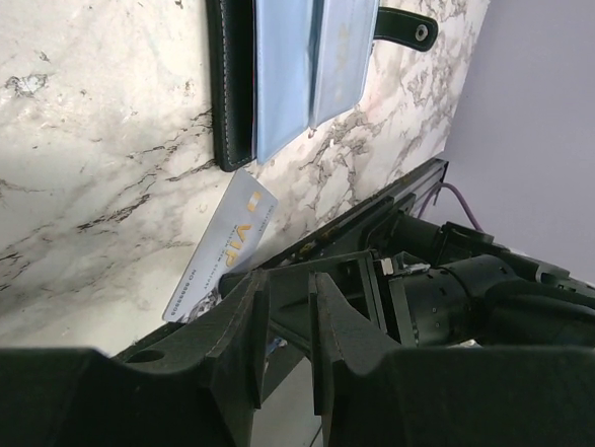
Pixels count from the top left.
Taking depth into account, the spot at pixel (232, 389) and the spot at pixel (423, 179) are 59.7 cm apart.
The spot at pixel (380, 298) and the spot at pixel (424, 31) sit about 18.1 cm from each other.
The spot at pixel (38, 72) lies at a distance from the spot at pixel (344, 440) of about 11.9 cm.
